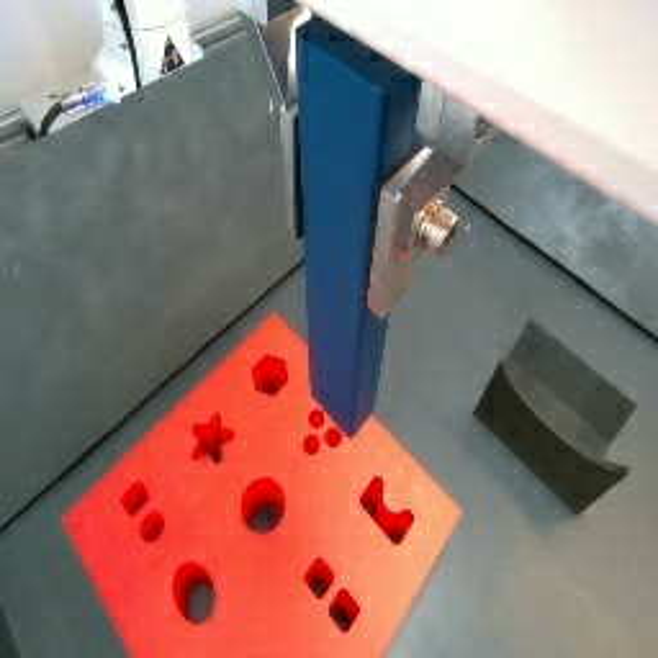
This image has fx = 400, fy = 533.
The picture puts the point at column 543, row 466 at a depth of thirty-nine centimetres.
The point at column 353, row 600 is more remote from the camera than the point at column 389, row 178 by eighteen centimetres.
Between the red foam block located at column 258, row 505 and the point at column 507, row 26, the lens is nearest to the point at column 507, row 26.
Depth-wise, the point at column 101, row 230 exceeds the point at column 425, row 212 by twenty-seven centimetres.
The camera sees the point at column 412, row 26 at a depth of seven centimetres.
The 3D distance between the point at column 353, row 600 and the red foam block located at column 258, row 505 comes to eleven centimetres.
